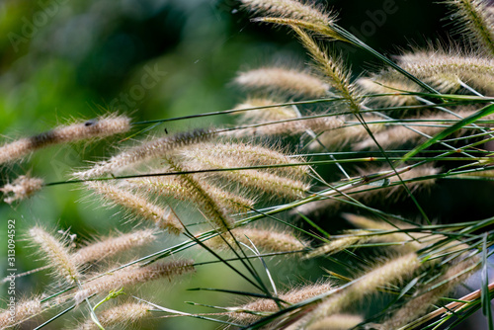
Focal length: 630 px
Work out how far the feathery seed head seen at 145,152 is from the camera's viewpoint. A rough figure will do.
~45 cm
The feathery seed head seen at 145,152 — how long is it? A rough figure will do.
~10 cm
